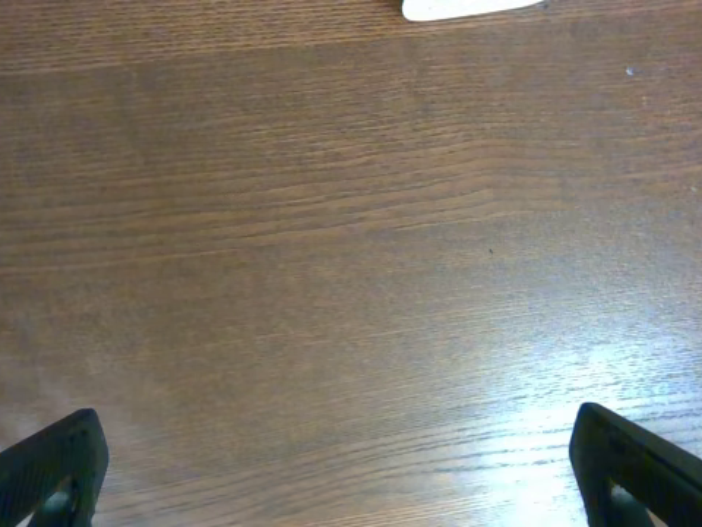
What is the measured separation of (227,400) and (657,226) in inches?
11.22

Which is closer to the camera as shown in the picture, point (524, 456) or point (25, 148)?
point (25, 148)

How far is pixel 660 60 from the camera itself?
0.28m

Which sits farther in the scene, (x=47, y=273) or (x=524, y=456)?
(x=524, y=456)

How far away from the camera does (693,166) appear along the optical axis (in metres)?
0.29

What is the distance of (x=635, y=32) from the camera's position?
27.7cm

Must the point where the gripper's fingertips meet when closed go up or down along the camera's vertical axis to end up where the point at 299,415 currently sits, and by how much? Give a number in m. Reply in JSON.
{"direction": "down", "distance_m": 0.058}

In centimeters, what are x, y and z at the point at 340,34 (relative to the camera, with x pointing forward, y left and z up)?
(25.8, 0.6, 12.5)

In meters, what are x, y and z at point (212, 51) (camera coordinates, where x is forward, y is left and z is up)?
(0.252, 0.074, 0.113)

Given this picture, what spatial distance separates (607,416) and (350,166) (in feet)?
0.68

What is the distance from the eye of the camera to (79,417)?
86 millimetres

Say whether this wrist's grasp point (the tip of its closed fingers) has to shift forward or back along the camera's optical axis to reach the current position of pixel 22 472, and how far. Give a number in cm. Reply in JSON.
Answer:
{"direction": "back", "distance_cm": 2.5}

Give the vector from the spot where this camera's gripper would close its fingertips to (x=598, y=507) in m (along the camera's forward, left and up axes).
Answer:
(-0.009, -0.048, -0.010)

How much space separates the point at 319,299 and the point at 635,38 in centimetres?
23.9

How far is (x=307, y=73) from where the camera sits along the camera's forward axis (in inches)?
10.21

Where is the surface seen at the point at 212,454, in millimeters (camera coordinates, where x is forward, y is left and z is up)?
(285, 84, -116)

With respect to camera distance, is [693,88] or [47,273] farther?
[693,88]

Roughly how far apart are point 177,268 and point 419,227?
14.0 cm

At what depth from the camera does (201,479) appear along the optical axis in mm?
287

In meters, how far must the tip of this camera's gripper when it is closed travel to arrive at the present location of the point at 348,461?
0.22

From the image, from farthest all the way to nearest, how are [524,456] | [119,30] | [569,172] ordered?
[524,456] → [569,172] → [119,30]

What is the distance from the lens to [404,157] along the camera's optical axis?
0.893 ft

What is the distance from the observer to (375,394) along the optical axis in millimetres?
292

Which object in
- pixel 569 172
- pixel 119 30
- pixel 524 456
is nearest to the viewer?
pixel 119 30

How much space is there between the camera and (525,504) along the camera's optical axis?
316 mm

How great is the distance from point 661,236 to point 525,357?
0.374 feet

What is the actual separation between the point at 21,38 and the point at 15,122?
0.139 feet
